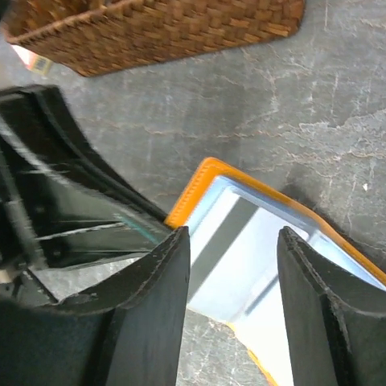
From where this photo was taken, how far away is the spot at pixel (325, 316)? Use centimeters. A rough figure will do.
about 6 cm
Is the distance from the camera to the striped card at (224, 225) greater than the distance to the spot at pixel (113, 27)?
no
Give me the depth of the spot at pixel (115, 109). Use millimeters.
about 355 mm
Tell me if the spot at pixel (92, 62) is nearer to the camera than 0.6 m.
yes
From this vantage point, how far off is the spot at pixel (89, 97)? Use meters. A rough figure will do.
about 0.38 m
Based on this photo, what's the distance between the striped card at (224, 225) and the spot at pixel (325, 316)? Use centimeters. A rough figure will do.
about 14 cm
